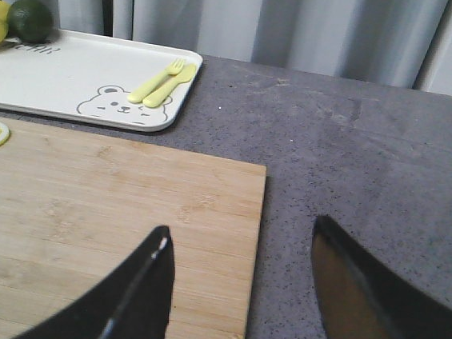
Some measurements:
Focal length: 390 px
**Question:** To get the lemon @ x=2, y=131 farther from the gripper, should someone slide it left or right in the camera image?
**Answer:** left

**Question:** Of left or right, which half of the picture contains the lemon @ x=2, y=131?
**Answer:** left

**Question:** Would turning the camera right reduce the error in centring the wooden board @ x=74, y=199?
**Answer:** no

